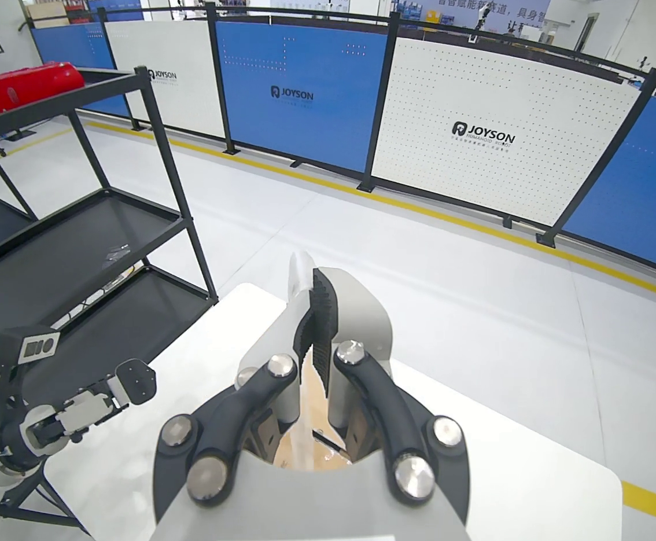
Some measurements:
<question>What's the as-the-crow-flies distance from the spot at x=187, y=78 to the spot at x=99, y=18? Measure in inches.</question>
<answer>38.1 in.</answer>
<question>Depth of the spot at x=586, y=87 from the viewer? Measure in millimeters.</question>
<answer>1478 mm.</answer>
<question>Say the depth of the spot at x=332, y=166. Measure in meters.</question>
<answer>2.449 m.</answer>
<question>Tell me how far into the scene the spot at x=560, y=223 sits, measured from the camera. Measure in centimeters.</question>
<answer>193.8 cm.</answer>
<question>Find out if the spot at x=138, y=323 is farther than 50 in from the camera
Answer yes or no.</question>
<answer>No.</answer>
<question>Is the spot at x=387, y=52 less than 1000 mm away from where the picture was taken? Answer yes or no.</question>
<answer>No.</answer>
